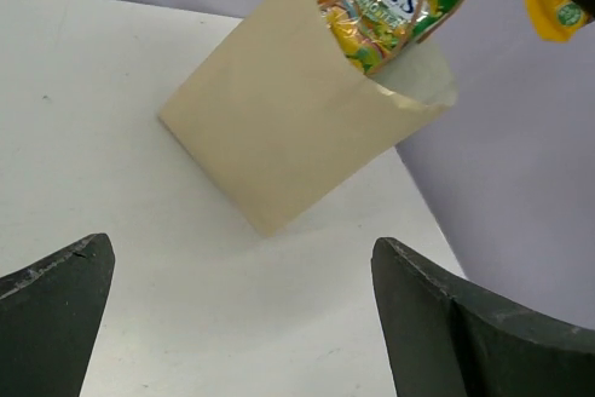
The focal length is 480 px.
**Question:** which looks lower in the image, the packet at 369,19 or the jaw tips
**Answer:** In the image, the jaw tips appear lower than the packet at 369,19.

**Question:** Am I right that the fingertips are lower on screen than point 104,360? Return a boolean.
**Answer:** False.

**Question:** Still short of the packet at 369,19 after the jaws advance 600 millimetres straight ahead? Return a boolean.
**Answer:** false

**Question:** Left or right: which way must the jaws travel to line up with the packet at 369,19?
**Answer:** Should be right.

